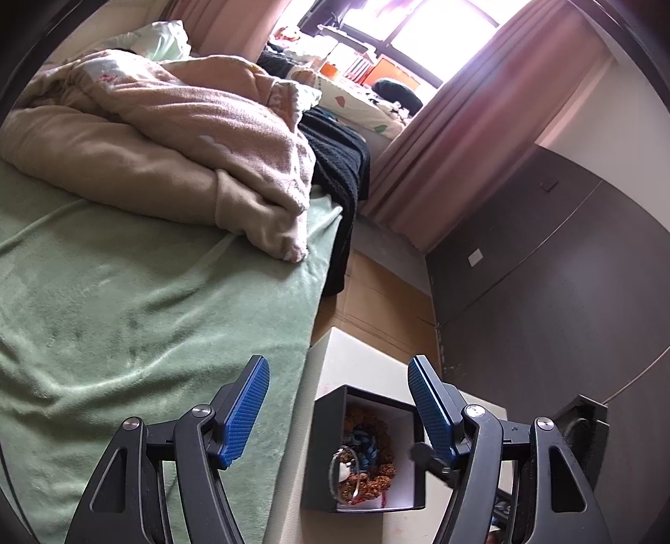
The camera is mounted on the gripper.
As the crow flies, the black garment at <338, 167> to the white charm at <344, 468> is 60.3 cm.
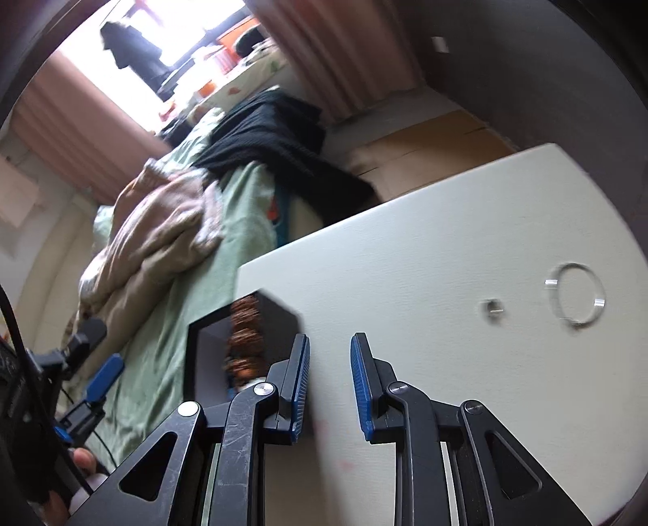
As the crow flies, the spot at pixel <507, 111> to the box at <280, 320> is 99.2 cm.
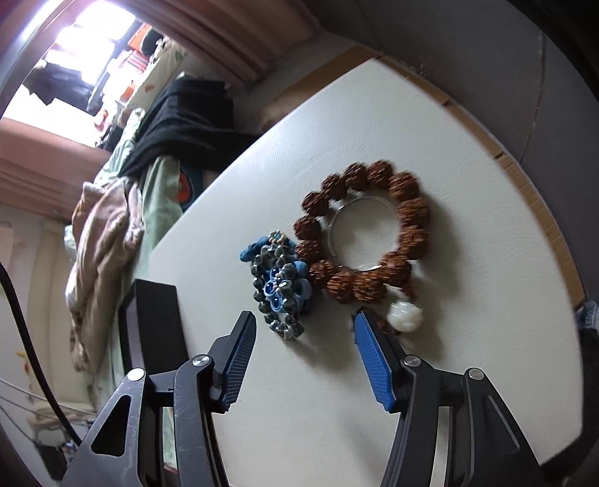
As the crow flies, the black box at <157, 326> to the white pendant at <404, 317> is 24.3 cm.
